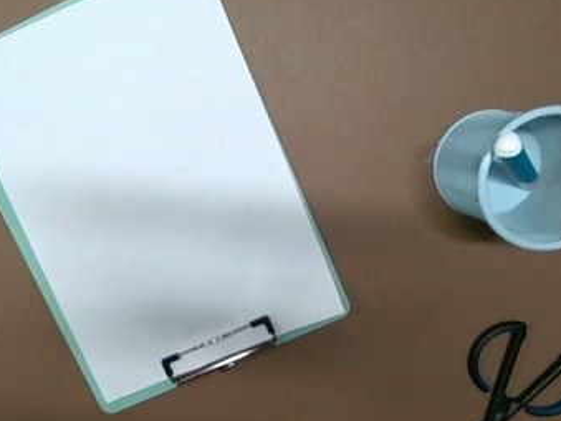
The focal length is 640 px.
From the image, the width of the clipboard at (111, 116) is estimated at 9 in.
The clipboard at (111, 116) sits 19 in from the camera.
